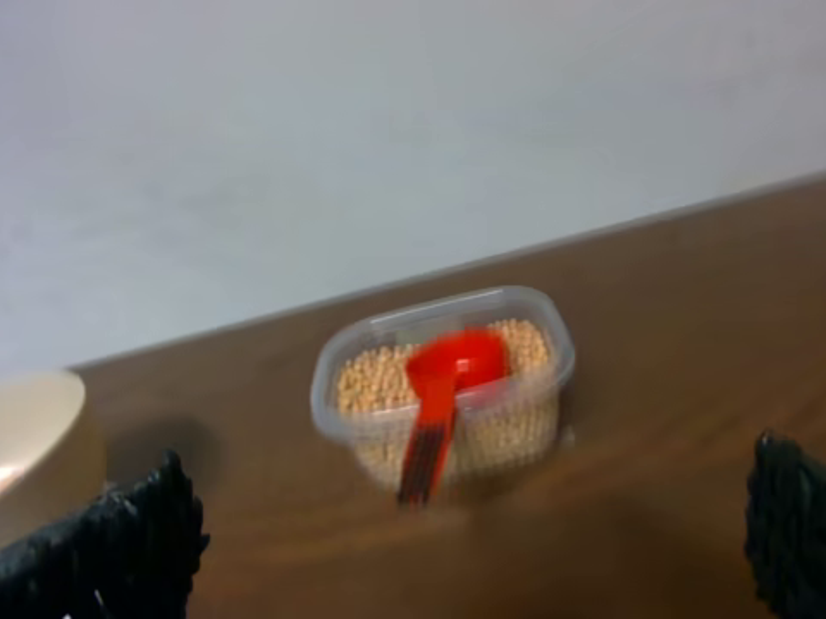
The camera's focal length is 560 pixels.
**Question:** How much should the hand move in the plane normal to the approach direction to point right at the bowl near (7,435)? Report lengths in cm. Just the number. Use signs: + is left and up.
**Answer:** (30.4, -16.1)

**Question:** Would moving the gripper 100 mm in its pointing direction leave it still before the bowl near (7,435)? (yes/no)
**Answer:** Yes

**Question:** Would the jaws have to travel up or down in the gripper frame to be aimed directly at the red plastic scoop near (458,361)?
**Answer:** down

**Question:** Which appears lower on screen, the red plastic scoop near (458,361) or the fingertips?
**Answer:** The fingertips

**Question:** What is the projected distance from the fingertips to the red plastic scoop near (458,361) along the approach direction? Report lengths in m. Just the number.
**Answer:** 0.235

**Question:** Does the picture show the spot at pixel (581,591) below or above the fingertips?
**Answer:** Below

